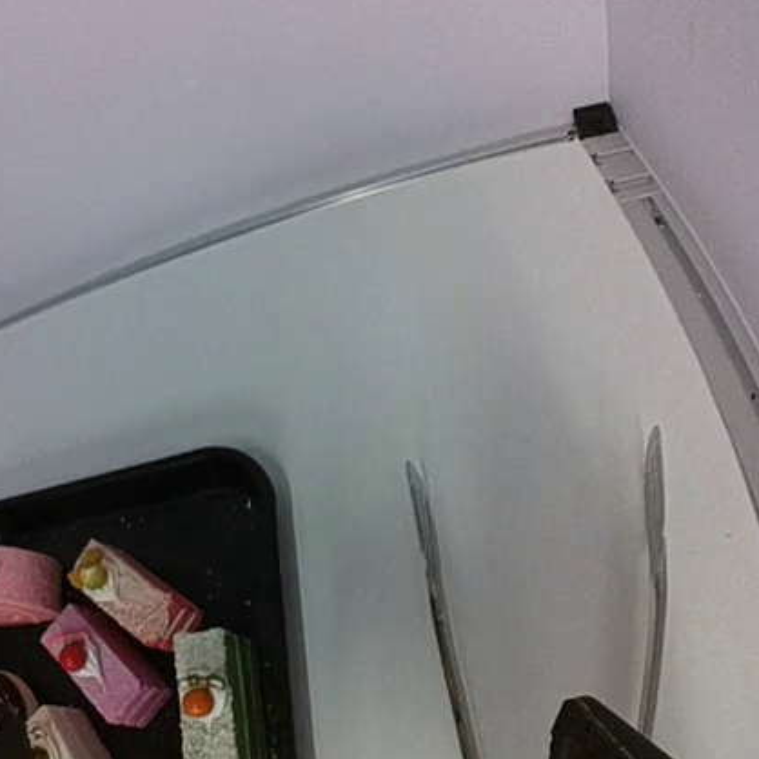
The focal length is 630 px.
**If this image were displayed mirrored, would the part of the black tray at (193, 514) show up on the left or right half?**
right

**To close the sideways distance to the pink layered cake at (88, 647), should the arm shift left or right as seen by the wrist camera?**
left

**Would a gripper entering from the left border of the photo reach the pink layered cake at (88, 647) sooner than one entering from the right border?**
yes

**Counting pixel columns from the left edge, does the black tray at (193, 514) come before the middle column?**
yes

